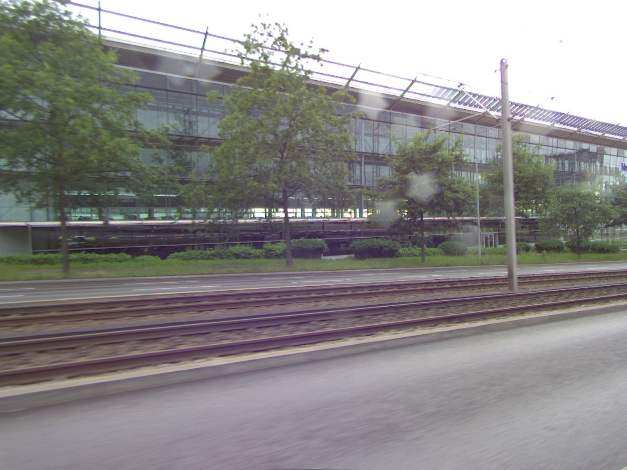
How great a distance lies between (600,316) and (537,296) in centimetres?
346

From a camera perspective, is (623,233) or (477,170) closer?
(477,170)

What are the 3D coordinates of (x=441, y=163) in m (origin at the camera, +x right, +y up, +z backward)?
(9.51, 5.09, -28.81)

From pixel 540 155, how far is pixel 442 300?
31.2 m

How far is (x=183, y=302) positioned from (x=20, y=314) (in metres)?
3.29

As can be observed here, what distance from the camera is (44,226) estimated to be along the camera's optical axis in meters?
31.0

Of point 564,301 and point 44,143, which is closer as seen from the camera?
point 564,301

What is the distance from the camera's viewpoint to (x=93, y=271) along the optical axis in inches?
748

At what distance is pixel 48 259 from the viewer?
79.1 ft

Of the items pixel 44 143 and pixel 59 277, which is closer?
pixel 44 143

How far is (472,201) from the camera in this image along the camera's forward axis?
3102 cm

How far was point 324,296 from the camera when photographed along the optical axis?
10.3 m

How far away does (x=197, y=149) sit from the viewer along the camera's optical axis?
82.9 ft

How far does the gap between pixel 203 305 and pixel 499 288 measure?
9217 millimetres

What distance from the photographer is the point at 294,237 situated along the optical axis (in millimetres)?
33288

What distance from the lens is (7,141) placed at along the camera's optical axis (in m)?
15.5

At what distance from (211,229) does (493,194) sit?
26216 millimetres

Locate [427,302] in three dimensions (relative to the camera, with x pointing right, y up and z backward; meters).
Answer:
(2.79, -1.58, -9.42)

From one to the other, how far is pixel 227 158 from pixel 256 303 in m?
13.1

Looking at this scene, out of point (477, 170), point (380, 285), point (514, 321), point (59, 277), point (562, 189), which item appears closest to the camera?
point (514, 321)

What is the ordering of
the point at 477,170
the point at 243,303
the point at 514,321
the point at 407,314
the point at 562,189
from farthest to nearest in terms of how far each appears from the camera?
the point at 562,189 → the point at 477,170 → the point at 243,303 → the point at 407,314 → the point at 514,321

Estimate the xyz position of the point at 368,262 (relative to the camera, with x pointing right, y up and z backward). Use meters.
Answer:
(4.09, -1.96, -28.79)

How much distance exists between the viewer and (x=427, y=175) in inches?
1091
